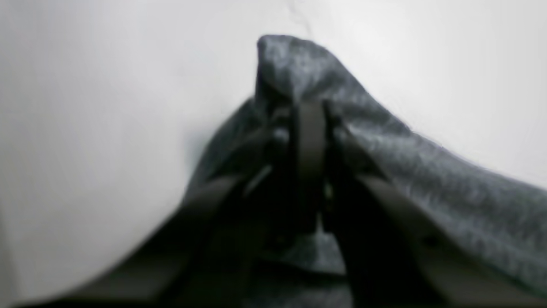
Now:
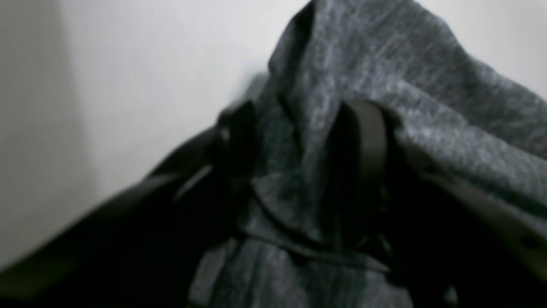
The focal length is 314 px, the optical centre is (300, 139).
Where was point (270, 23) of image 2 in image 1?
hidden
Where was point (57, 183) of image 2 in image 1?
out of view
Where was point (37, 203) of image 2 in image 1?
out of view
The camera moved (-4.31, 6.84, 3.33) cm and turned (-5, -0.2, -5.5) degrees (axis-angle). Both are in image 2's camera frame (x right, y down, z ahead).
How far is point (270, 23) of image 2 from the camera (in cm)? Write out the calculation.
In image 1: hidden, so can't triangulate
Estimated depth: about 13.8 cm
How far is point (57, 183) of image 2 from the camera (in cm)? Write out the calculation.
In image 1: out of view, so can't triangulate
Estimated depth: about 11.1 cm
